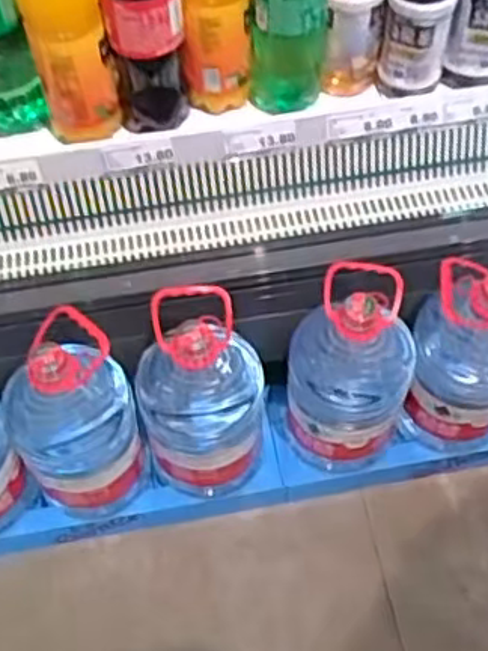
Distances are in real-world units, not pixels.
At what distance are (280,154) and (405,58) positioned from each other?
0.601 feet

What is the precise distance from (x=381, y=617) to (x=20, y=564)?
1.566ft

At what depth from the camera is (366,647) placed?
105.7cm

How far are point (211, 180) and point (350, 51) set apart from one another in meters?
0.22

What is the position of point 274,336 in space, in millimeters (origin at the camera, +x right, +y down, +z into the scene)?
(41, 16, 1119)

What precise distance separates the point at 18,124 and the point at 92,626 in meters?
0.63

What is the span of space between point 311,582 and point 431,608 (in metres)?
0.16

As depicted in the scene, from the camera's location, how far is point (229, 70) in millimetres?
1018

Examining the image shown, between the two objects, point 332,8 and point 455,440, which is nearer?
point 332,8

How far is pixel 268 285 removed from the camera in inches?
40.10

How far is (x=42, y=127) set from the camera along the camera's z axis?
1.06 m

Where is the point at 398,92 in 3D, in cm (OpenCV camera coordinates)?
(18.9, -28.2, 105.1)

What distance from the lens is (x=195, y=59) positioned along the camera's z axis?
39.35 inches

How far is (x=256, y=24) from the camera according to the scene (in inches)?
37.42

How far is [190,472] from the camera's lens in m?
1.08

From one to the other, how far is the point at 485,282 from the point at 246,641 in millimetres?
536

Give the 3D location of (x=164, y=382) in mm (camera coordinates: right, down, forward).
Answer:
(-94, 68, 1012)

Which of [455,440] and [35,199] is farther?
[455,440]

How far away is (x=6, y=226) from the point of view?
104.7 centimetres

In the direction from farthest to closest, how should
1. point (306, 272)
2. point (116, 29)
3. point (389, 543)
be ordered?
point (389, 543), point (306, 272), point (116, 29)

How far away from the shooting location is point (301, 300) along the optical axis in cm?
105.1

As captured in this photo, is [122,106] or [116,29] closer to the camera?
[116,29]

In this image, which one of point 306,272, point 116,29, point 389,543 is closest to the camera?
point 116,29
